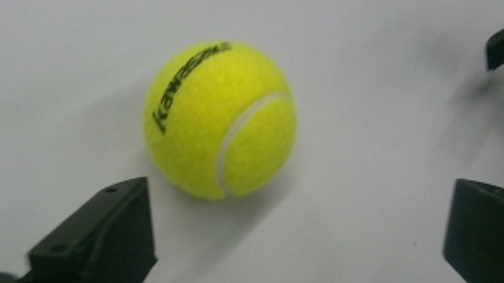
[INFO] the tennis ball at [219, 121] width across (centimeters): 5.9
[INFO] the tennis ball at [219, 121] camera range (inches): 5.0
